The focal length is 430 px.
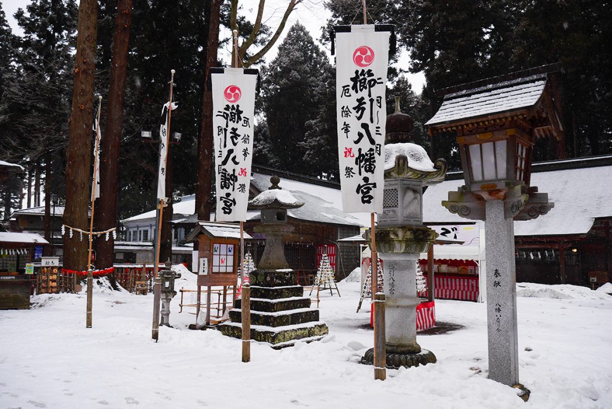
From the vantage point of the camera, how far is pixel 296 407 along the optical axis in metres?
5.19

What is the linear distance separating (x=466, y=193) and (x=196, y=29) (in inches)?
921

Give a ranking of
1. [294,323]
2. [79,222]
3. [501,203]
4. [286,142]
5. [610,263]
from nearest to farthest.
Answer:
[501,203] < [294,323] < [79,222] < [610,263] < [286,142]

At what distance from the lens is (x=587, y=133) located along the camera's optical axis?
31.8m

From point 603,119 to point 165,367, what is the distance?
32.7m

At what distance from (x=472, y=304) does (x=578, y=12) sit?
19.0 meters

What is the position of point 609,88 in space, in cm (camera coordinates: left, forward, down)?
(-1905, 2723, -726)

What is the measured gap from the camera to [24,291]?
13539 millimetres

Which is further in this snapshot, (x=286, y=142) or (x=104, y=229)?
(x=286, y=142)

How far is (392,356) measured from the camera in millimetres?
7246

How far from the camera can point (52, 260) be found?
1550cm

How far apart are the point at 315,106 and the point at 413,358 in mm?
37165

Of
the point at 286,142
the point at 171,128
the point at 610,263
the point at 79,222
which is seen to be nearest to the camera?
the point at 79,222

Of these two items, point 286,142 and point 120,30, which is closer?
point 120,30

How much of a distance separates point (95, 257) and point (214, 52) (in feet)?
35.4

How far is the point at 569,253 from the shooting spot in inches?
819

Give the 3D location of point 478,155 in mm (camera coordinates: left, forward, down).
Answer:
(-2681, 6742, -757)

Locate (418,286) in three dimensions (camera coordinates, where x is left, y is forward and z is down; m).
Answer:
(-3.66, 14.08, 2.67)

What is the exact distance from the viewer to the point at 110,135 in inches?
716

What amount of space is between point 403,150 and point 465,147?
1.44 m

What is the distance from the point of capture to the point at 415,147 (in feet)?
26.9

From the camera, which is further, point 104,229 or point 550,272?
point 550,272

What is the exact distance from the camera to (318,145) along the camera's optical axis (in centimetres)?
3784
